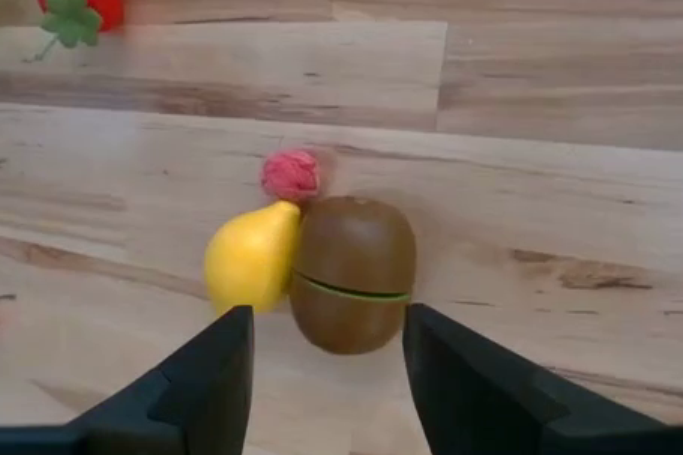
Would the fingertips go beyond being level with the pink raspberry if the gripper moved 4.8cm the way it points? Reply YES or NO.
NO

If the pink raspberry were slid to the brown kiwi, which way would it move in the image, down or up?
down

In the photo, do the fingertips sit to the right or to the left of the yellow lemon?
right

The pink raspberry is the goal: which vertical direction on screen gets the yellow lemon there?
up

